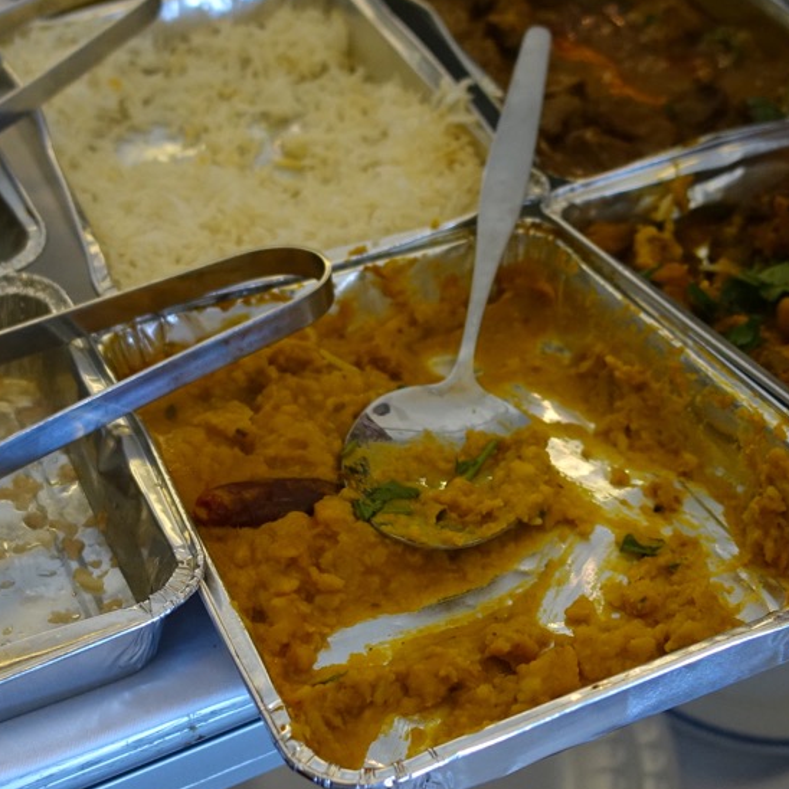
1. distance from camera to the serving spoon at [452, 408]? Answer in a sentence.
The serving spoon at [452, 408] is at a depth of 21.1 inches.
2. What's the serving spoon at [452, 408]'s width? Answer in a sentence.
To grasp the serving spoon at [452, 408], the gripper must open about 2.1 inches.
